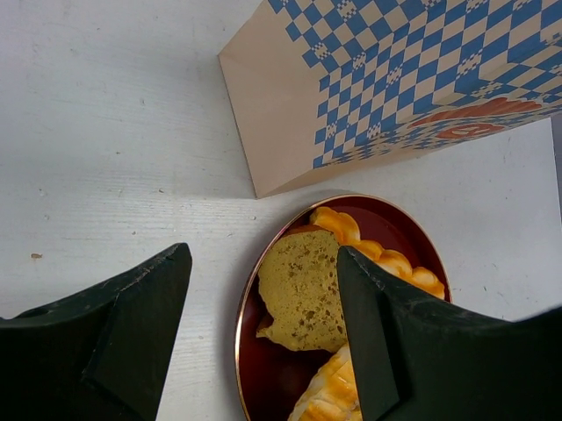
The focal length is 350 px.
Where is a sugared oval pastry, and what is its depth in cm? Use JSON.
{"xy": [330, 399], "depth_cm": 25.5}
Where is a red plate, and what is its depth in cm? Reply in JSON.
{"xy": [274, 374], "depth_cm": 33.1}
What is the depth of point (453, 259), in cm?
49.7
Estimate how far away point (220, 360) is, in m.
0.315
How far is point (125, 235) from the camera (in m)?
0.285
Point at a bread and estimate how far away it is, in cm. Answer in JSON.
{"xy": [299, 289], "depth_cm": 31.4}
